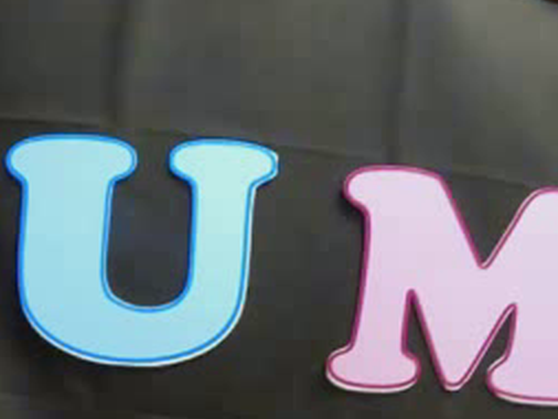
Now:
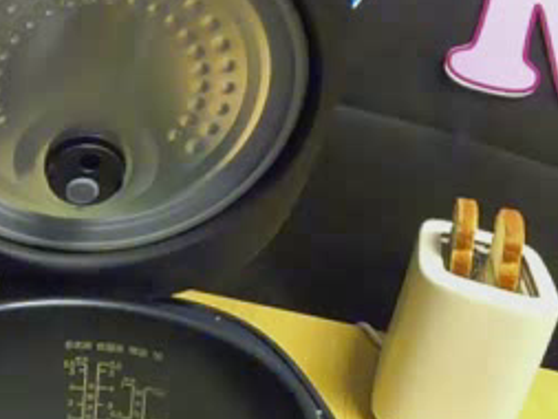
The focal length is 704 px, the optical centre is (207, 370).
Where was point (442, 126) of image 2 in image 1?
out of view
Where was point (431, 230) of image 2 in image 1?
out of view
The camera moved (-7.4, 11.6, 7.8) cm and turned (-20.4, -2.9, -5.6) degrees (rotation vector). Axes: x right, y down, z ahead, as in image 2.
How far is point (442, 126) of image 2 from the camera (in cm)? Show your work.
In image 1: out of view, so can't triangulate
Depth by eye ≈ 71.8 cm
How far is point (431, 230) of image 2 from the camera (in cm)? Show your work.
In image 1: out of view, so can't triangulate
Depth by eye ≈ 64.1 cm
